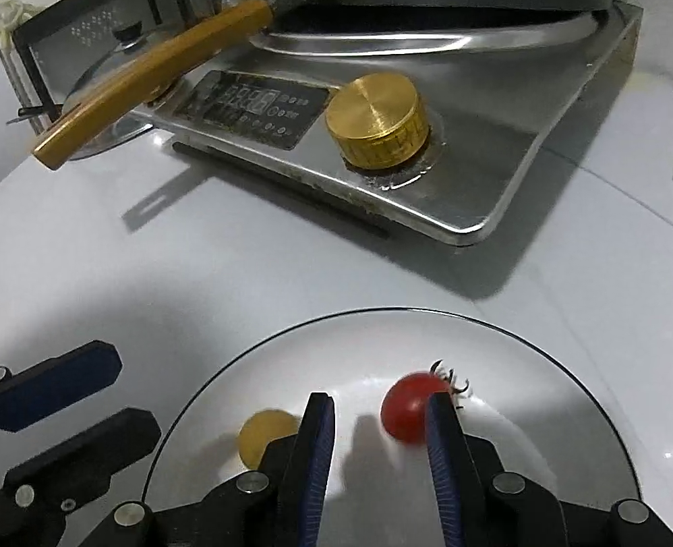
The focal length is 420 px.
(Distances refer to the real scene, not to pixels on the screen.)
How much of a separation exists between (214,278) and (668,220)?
0.946 ft

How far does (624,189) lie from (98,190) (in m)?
0.45

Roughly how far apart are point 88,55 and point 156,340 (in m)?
0.96

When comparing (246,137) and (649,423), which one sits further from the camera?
(246,137)

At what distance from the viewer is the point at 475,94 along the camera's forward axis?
176mm

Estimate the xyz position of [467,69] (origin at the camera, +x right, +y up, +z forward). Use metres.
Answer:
(0.067, 0.110, 0.195)

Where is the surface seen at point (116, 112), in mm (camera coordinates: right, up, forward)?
(-137, 99, 218)

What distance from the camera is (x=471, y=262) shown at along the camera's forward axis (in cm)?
21.0

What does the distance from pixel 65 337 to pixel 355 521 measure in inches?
8.78

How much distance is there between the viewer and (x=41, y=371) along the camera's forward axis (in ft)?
0.38

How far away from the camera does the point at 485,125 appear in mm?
160

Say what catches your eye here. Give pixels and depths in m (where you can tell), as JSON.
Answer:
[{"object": "small yellow-brown fruit", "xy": [264, 433]}, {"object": "round white plate", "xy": [553, 461], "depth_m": 0.122}, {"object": "red tomato", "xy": [408, 404], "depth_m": 0.140}]

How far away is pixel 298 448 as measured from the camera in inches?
3.60

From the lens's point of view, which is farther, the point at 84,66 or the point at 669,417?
the point at 84,66

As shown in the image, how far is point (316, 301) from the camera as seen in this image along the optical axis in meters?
0.21

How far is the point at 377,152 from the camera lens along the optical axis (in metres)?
0.15

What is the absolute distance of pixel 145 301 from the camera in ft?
0.79

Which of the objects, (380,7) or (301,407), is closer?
(301,407)
